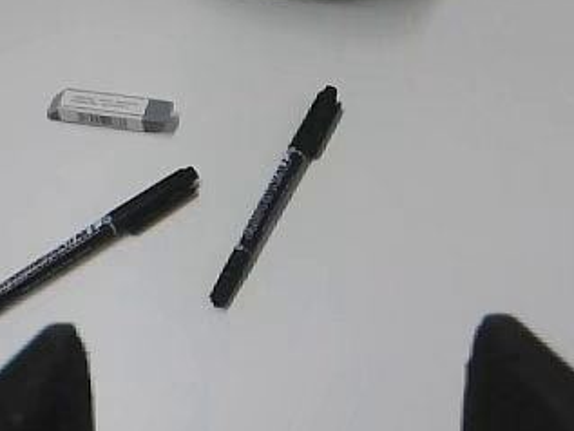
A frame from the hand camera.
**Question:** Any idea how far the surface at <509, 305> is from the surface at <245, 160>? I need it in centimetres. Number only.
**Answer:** 14.5

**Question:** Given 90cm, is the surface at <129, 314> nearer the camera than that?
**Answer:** Yep

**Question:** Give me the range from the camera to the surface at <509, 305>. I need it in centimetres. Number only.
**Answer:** 39.1

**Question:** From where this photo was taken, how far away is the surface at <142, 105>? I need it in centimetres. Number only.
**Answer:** 45.0

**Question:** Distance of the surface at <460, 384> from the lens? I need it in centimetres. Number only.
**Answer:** 36.8

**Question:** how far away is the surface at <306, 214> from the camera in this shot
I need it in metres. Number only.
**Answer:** 0.420

